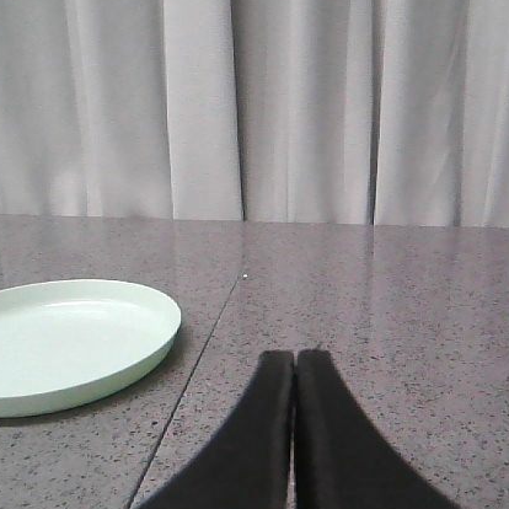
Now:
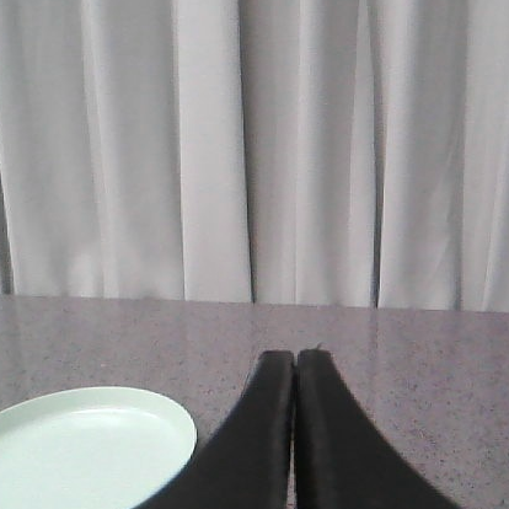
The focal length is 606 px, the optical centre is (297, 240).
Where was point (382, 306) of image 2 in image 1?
[379, 223]
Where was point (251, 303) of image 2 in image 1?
[242, 220]
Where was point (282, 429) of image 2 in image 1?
on the gripper
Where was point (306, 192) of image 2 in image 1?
[300, 99]
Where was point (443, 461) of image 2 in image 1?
[440, 348]
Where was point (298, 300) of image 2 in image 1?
[290, 216]
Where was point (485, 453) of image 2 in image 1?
[485, 341]
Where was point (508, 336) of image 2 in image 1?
out of view
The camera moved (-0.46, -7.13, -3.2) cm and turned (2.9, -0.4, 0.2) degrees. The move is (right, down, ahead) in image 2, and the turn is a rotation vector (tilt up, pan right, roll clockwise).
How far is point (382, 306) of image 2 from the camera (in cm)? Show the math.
Same point in image 1: (379, 223)
Lens distortion: small
Without the rotation = (379, 223) rotated by (-2.9, 0.4, -0.2) degrees = (383, 253)
Disparity in y = 253 - 306 = -53 px
Pixels from centre = 253 - 240 = 13 px
Depth = (focal length · move down - pixels from centre · move ahead) / disparity = (606 · (-7.13) - 13 · (-3.2)) / (-53) = (-4320.78 - (-41.6)) / (-53) = -4279.18 / (-53) = 80.7 cm
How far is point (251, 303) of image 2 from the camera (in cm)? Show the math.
Same point in image 1: (242, 220)
Lens distortion: small
Without the rotation = (242, 220) rotated by (-2.9, 0.4, -0.2) degrees = (246, 251)
Disparity in y = 251 - 303 = -52 px
Pixels from centre = 251 - 240 = 11 px
Depth = (focal length · move down - pixels from centre · move ahead) / disparity = (606 · (-7.13) - 11 · (-3.2)) / (-52) = (-4320.78 - (-35.2)) / (-52) = -4285.58 / (-52) = 82.4 cm
